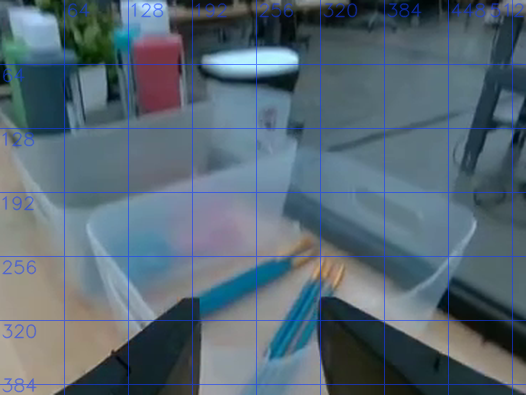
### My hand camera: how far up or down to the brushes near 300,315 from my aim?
Move 0.103 m down.

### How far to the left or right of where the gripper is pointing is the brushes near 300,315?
Approximately 0.047 m to the right.

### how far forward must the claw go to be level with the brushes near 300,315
It's 0.175 m.

